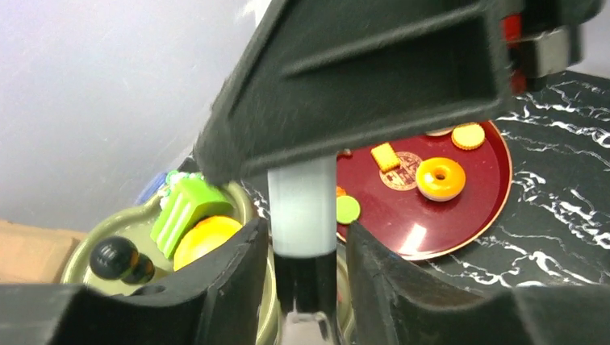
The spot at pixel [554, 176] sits 0.490m from the camera.
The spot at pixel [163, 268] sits 0.291m from the camera.
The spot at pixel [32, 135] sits 0.503m from the camera.
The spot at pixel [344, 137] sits 0.091m from the camera.
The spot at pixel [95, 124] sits 0.563m from the camera.
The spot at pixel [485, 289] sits 0.438m from the camera.
